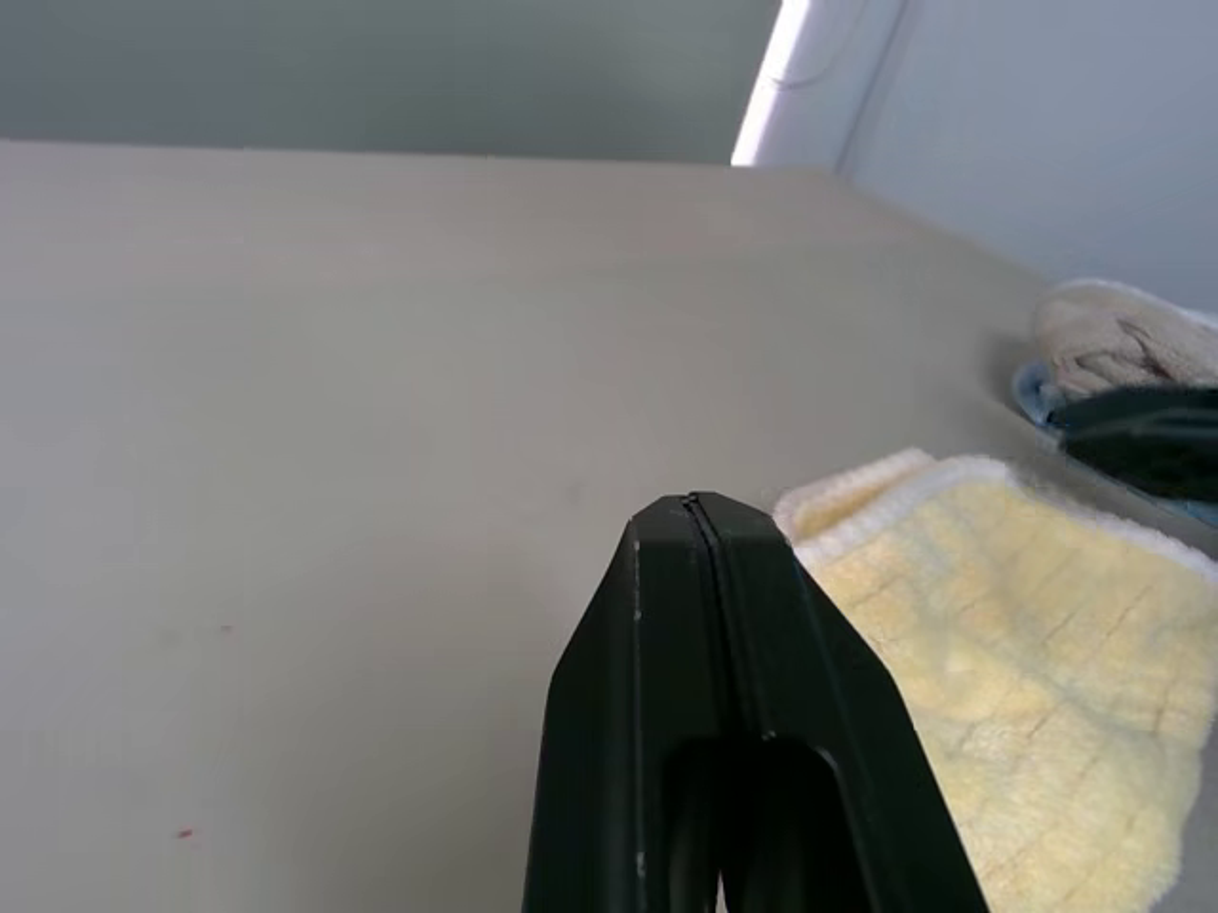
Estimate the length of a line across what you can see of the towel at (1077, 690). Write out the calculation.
True size ~ 13.2 cm
Opposite edges: (949, 458), (1177, 869)
Size in pixels = sqrt((1177 - 949)**2 + (869 - 458)**2) = 470 px
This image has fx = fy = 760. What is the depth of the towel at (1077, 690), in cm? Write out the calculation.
Depth = focal length * true size / size in pixels = 760 * 13.2 / 470 = 21.3 cm
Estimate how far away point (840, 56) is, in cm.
85.2
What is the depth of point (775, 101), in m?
0.886
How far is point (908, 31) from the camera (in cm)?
81.7
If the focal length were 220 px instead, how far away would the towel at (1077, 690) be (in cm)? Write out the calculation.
Depth = focal length * true size / size in pixels = 220 * 13.2 / 470 = 6.2 cm
